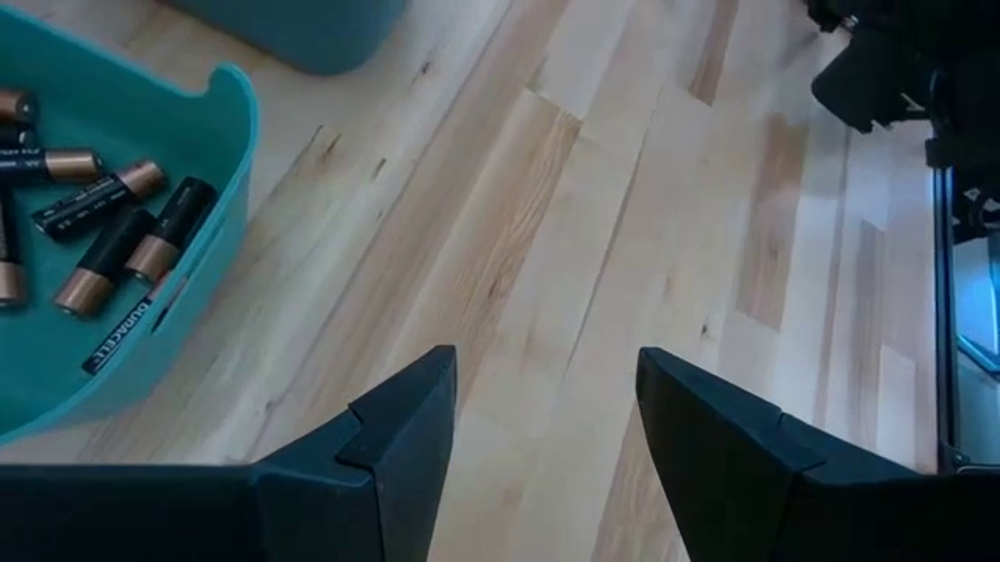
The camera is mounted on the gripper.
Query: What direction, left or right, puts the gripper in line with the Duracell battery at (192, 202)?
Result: Looks like left.
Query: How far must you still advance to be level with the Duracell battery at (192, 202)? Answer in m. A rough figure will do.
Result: 0.12 meters or so.
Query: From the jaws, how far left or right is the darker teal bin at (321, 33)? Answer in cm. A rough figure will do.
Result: Approximately 10 centimeters left.
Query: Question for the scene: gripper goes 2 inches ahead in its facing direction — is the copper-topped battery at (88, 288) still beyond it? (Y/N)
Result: Y
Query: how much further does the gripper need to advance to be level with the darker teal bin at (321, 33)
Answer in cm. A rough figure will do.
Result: 17 centimeters or so.
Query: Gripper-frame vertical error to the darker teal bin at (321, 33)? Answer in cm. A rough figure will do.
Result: Shift 9 centimeters up.
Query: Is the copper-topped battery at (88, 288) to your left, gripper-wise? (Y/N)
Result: Y
